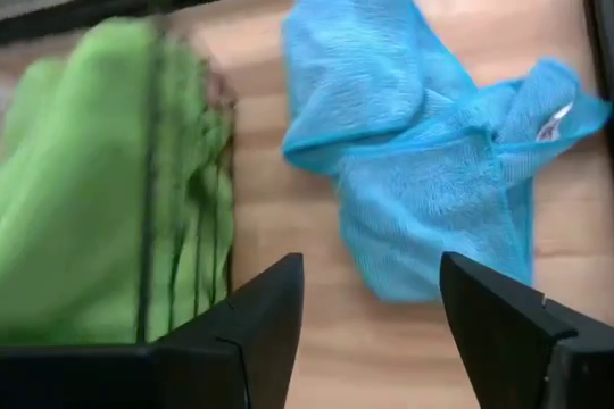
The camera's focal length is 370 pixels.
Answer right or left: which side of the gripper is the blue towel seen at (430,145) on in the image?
right
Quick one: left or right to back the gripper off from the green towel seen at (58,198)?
right
